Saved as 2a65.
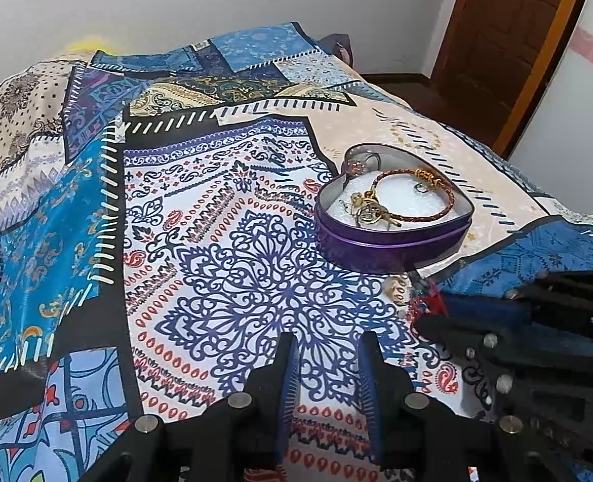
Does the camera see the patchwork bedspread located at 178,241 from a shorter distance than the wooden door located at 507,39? Yes
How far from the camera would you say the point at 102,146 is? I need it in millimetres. Roughly 205 mm
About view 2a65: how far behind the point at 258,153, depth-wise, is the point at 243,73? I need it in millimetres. Roughly 321 mm
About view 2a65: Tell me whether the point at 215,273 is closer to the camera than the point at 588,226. Yes
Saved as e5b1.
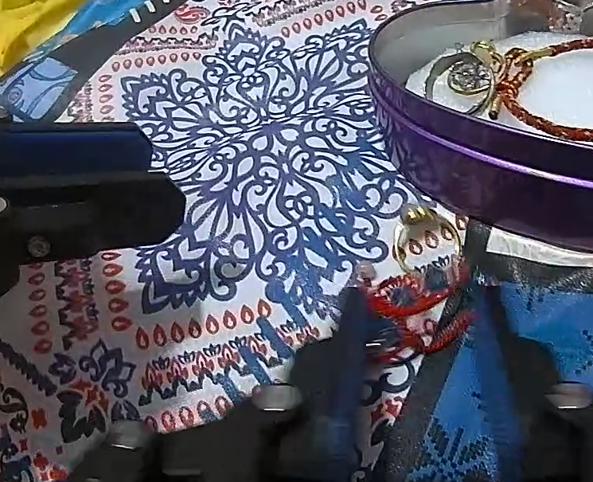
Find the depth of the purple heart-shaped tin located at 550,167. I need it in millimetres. Roughly 100 mm
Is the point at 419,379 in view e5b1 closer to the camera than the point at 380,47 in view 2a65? Yes
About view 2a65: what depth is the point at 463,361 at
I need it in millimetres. Roughly 140 mm
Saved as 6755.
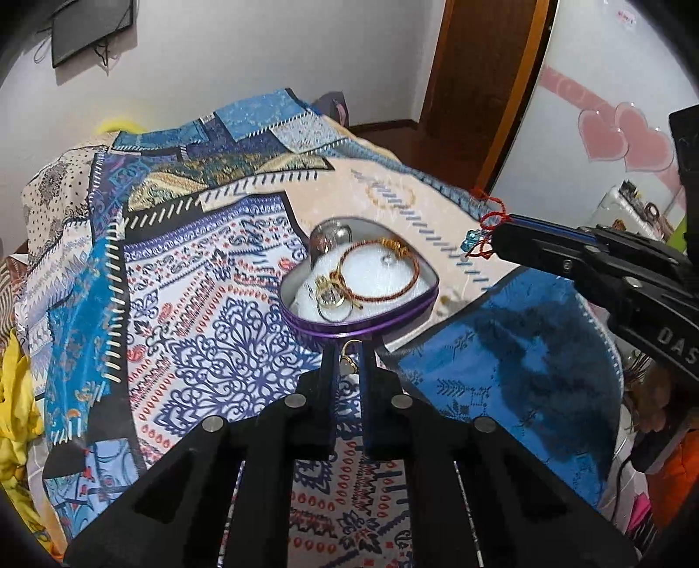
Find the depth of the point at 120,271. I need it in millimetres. Roughly 164 mm
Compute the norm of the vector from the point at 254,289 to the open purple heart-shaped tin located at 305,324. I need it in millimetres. Roughly 66 mm
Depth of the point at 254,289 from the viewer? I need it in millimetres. Roughly 191 mm
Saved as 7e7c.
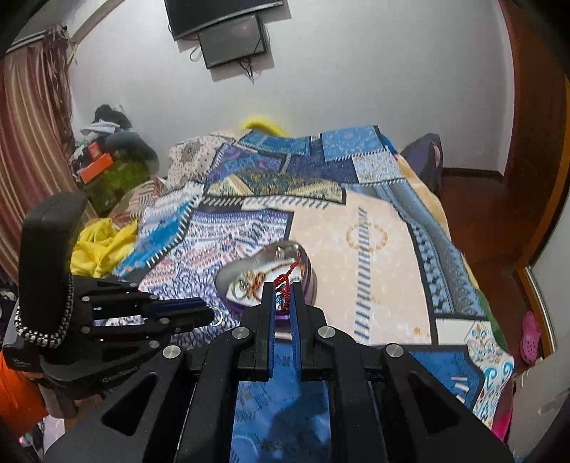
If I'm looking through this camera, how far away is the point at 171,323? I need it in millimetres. Roughly 139 mm
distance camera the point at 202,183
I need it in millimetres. Roughly 558 mm
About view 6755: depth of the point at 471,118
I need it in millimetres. Roughly 1451 mm
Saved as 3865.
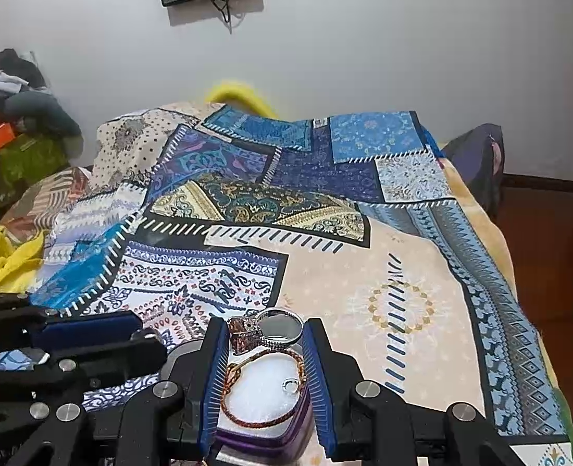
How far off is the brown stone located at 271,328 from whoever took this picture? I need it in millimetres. Roughly 212 mm
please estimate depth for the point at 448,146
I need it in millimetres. Roughly 1296 mm
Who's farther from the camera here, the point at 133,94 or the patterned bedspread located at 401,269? The point at 133,94
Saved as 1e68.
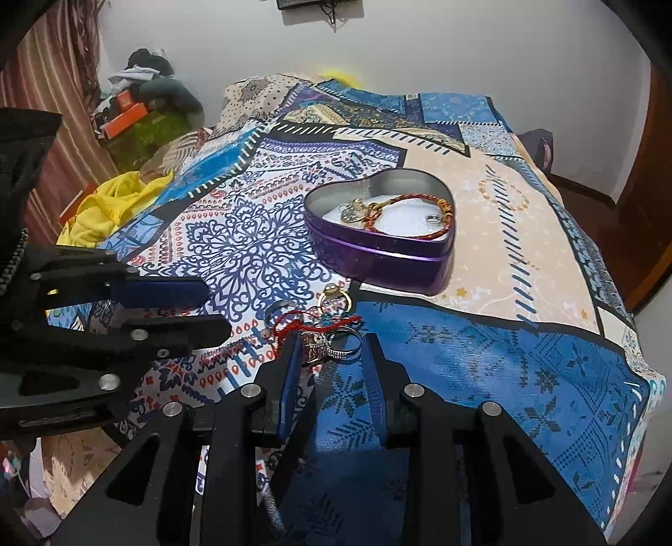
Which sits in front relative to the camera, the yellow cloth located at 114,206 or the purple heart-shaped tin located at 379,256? The purple heart-shaped tin
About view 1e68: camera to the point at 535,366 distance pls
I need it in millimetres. Roughly 86 mm
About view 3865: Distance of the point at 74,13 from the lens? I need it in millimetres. Roughly 1046 mm
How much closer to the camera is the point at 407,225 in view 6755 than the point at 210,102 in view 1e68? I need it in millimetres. 1027 mm
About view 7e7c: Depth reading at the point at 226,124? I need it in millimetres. Roughly 1349 mm
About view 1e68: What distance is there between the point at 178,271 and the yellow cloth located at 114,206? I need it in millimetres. Roughly 507 mm
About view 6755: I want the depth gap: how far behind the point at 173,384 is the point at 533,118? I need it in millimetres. Roughly 604 mm
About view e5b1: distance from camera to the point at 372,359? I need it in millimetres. Roughly 117 mm
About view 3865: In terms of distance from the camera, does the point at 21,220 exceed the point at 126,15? No
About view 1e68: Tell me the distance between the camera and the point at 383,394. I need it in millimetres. Roughly 77 mm
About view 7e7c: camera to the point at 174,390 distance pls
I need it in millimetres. Roughly 51 mm
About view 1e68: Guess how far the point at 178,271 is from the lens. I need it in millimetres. Roughly 161 mm
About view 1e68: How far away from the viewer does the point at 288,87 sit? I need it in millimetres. Roughly 484 mm
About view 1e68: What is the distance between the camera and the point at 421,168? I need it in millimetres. Roughly 233 mm
